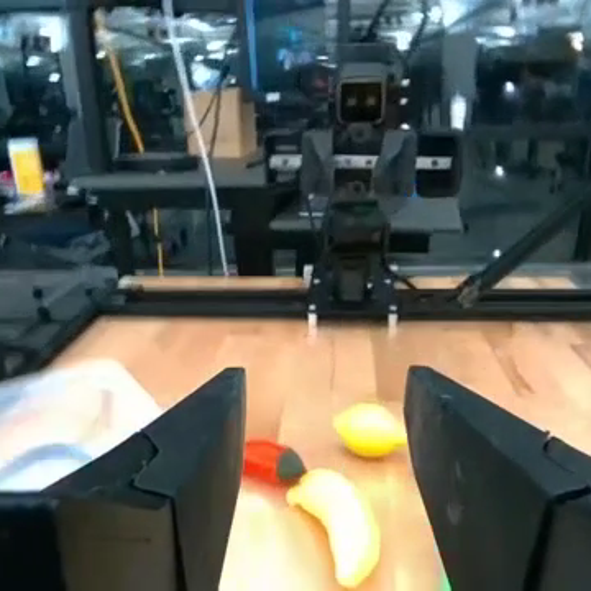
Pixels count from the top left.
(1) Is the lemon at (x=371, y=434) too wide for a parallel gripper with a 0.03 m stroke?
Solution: Yes
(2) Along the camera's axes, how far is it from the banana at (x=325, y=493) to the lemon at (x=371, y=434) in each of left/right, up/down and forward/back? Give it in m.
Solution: Right 0.043 m, then up 0.027 m, then forward 0.061 m
